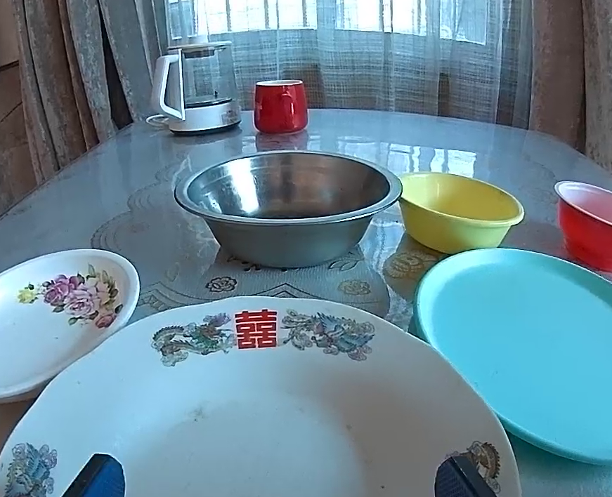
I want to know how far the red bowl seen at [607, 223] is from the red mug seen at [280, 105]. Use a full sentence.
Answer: A string stretched from the red bowl seen at [607, 223] to the red mug seen at [280, 105] would measure 517 mm.
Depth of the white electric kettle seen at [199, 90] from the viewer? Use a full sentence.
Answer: The white electric kettle seen at [199, 90] appears at a camera distance of 745 mm.
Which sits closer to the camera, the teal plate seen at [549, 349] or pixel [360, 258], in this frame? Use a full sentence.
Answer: Of the teal plate seen at [549, 349] and pixel [360, 258], nearest the camera position is the teal plate seen at [549, 349].
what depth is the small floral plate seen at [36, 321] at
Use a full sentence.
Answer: From where the picture was taken, the small floral plate seen at [36, 321] is about 255 mm away.
